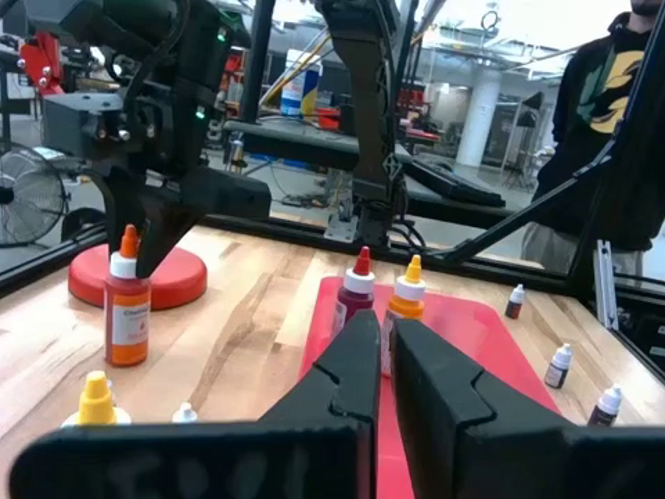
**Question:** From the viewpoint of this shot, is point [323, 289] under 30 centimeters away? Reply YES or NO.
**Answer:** NO

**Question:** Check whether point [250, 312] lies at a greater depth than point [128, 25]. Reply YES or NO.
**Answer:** YES

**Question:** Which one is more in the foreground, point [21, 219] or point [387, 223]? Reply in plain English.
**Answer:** Point [387, 223].

